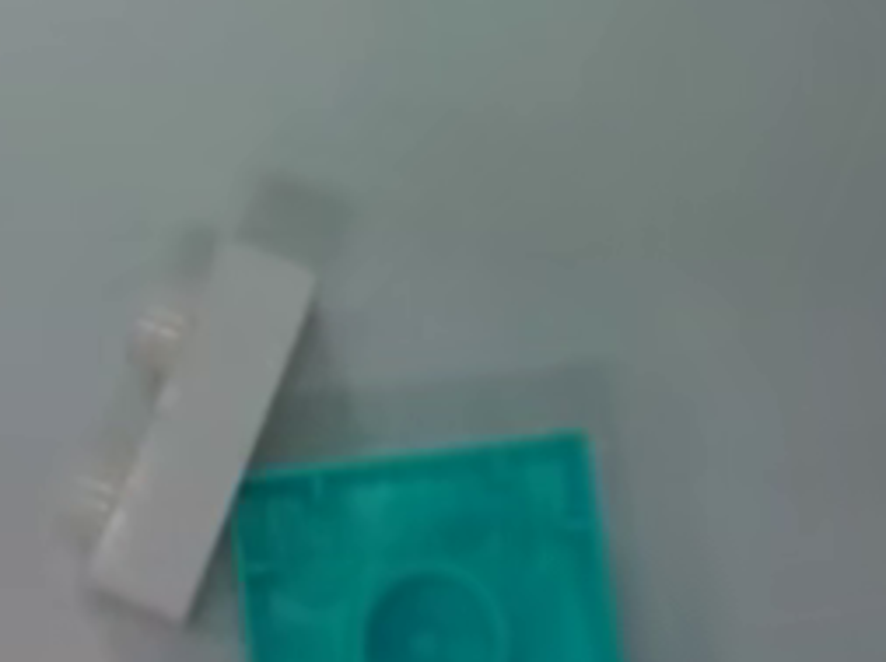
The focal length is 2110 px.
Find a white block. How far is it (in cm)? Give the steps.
Location: (232, 359)
Endpoints: (117, 598), (255, 249)
Apparent size = sqrt((255 - 117)^2 + (598 - 249)^2) = 375 px
True size: about 3.1 cm
Distance = focal length * true size / apparent size = 2110 * 3.1 / 375 = 17.4 cm
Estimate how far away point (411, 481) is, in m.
0.184
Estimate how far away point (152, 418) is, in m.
0.190
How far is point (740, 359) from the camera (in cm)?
19.6
